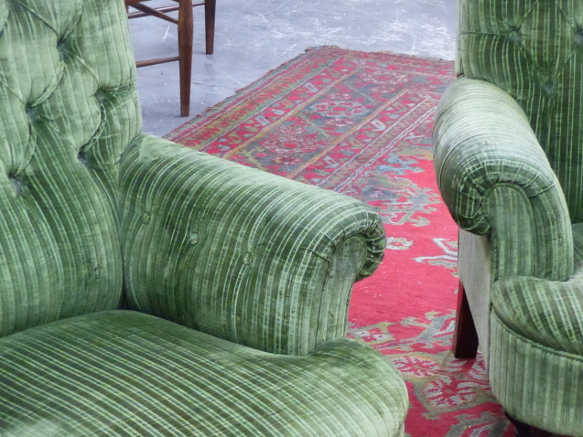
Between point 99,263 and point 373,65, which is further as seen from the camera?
point 373,65

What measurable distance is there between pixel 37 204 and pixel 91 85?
0.23 metres

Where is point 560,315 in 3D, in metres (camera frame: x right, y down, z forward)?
(0.45, 0.16, 2.12)

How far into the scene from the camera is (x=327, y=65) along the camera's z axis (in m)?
4.94

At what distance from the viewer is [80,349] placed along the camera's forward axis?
76.7 inches

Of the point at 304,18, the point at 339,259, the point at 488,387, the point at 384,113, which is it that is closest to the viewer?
the point at 339,259

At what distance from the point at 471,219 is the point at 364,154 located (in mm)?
1915

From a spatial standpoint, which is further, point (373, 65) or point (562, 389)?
point (373, 65)

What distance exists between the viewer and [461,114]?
2373 millimetres

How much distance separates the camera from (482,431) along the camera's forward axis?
256 centimetres

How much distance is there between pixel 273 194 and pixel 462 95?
648 mm

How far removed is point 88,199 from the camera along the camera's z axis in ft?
6.98

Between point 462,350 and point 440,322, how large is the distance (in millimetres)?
184

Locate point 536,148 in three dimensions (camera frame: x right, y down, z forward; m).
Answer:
(0.44, -0.13, 2.29)

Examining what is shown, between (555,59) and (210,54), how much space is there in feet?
8.49

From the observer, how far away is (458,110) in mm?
2409

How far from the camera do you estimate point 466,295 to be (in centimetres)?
269

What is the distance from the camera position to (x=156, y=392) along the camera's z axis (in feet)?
5.91

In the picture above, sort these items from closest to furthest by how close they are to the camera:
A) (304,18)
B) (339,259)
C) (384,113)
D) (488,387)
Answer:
(339,259)
(488,387)
(384,113)
(304,18)

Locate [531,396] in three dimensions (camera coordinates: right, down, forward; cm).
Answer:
(42, 31, 217)

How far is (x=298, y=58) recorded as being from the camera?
16.4 feet

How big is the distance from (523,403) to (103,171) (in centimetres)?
83
